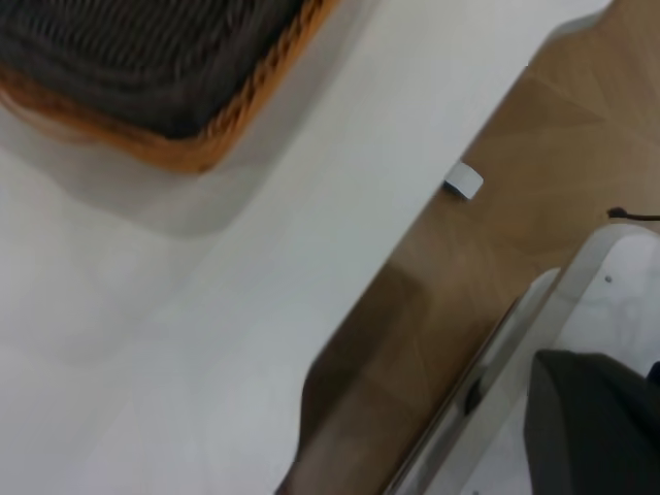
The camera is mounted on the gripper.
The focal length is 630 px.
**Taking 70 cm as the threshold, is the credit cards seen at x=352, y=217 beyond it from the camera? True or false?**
No credit cards in view, so I can't say.

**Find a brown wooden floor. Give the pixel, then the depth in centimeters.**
x=536, y=155, 144 cm

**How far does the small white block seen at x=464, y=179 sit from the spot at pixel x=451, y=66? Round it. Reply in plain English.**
A straight line from the spot at pixel x=451, y=66 to the small white block seen at x=464, y=179 would be 97 cm long.

